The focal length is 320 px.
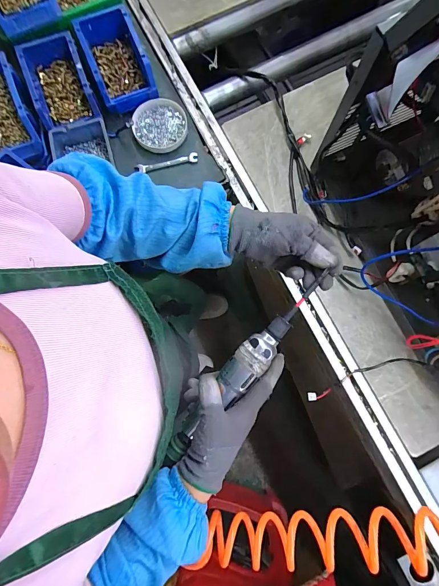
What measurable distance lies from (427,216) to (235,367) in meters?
0.432

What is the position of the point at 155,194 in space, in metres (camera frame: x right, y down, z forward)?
(-0.077, -0.119, 0.391)

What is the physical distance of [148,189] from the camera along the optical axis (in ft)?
1.265

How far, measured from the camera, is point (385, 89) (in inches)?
14.44

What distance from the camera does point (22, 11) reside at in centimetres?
55.3

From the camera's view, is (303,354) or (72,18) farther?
(303,354)

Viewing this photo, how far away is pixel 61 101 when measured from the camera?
595mm

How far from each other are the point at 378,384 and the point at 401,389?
4.0cm

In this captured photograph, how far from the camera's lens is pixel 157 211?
0.384 metres

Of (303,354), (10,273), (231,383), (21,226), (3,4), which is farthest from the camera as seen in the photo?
(303,354)

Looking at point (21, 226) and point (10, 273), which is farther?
point (21, 226)

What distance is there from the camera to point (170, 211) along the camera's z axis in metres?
0.386

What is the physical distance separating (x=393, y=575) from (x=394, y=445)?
77.4 centimetres

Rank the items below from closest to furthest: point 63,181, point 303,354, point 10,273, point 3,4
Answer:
point 10,273, point 63,181, point 3,4, point 303,354

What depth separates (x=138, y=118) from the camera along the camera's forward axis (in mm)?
618

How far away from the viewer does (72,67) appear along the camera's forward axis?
0.609 m

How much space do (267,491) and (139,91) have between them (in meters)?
1.248

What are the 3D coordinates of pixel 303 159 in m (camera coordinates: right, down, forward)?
(0.166, -0.263, 0.640)

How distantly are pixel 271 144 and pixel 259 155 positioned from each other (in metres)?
0.033

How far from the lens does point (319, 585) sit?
71.3 centimetres

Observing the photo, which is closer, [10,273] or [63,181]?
[10,273]

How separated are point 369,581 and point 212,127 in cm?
141.9

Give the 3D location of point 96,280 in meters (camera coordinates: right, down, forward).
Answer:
(-0.103, -0.010, 0.273)
